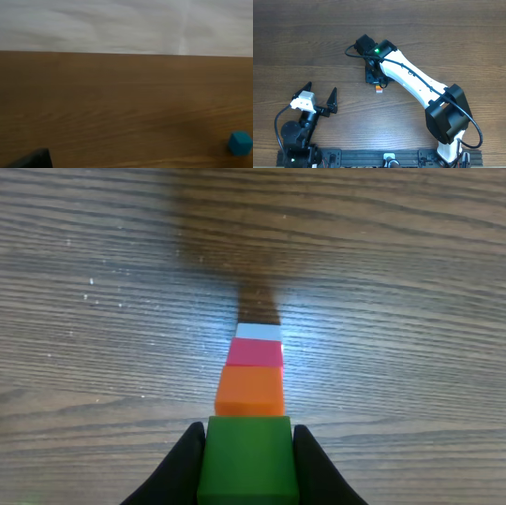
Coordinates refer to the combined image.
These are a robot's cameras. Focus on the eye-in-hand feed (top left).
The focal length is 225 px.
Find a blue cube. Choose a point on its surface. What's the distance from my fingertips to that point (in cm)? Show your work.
Where the fingertips would meet: pixel (157, 164), depth ≈ 9.6 cm
Blue cube: pixel (239, 143), depth ≈ 34.5 cm
Ahead = object depth - fingertip depth = 34.5 - 9.6 = 24.9 cm
Right of the fingertips ≈ 12.7 cm
Down from the fingertips ≈ 5.9 cm
Distance = sqrt(ahead^2 + right^2 + down^2) = sqrt(24.9^2 + 12.7^2 + 5.9^2) = 28.6 cm
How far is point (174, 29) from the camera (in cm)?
64.2
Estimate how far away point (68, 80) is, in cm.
48.1
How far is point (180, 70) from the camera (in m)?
0.594
